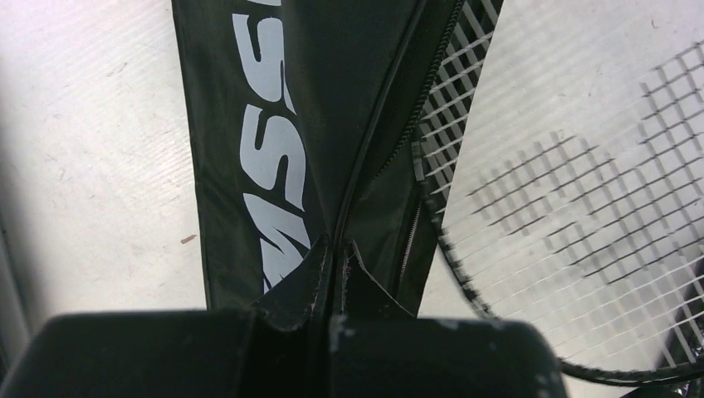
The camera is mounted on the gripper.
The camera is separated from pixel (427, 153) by 10.5 inches.
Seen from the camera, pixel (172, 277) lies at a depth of 10.7 inches.
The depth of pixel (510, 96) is 10.5 inches.
